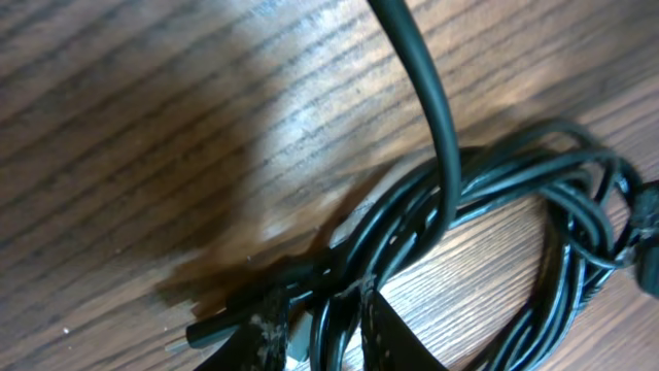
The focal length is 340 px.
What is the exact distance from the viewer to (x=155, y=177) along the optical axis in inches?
3.57

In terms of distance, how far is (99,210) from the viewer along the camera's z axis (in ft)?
0.291

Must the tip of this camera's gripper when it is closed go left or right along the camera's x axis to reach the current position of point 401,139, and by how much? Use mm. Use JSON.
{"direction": "right", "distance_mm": 24}

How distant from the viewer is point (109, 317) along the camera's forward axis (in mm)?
99

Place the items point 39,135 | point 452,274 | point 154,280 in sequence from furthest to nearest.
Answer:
point 452,274
point 154,280
point 39,135

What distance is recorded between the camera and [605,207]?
0.510 ft

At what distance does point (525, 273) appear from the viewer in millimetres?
157

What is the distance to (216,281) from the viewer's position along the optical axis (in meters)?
0.107

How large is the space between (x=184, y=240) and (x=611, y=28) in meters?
0.169

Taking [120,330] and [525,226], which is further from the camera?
[525,226]

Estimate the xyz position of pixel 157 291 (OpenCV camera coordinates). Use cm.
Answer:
(-5.3, 3.2, 10.1)

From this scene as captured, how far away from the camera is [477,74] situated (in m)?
0.113

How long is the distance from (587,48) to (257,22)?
0.399 feet

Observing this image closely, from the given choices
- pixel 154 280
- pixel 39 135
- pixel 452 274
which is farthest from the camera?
pixel 452 274

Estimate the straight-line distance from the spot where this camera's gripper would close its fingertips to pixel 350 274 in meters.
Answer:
0.015

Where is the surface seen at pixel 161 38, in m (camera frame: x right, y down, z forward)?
(-0.041, -0.036, 0.081)

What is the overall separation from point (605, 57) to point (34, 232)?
0.199 metres

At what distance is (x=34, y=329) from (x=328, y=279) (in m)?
0.085

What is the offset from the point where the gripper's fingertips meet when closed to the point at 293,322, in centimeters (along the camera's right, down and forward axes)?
(-1.2, 1.4, 2.1)

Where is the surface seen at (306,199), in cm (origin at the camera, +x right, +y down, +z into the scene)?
(-0.8, 0.4, 10.7)

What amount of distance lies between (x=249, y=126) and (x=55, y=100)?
4.5 centimetres

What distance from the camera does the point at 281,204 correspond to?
0.345 feet

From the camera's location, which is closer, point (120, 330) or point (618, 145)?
point (120, 330)

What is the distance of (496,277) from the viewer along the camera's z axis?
15.1 cm

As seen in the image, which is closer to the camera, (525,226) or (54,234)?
(54,234)

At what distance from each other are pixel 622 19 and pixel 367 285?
13.8cm

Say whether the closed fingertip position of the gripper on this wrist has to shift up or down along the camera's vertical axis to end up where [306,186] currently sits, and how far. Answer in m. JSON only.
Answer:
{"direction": "up", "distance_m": 0.034}
